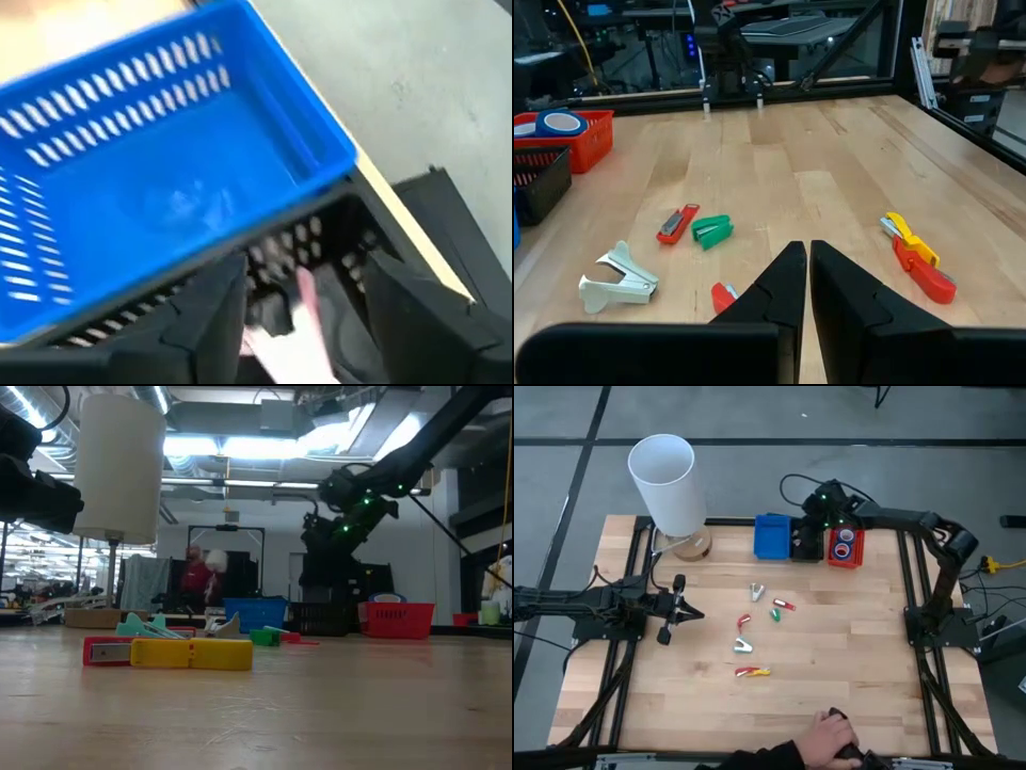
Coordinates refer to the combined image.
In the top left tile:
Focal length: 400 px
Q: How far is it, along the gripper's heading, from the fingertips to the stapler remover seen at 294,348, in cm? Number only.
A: 5
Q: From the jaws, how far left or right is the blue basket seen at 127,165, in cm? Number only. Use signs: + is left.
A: 9
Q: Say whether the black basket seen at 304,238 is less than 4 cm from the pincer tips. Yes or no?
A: No
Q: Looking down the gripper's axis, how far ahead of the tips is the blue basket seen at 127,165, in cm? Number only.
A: 12
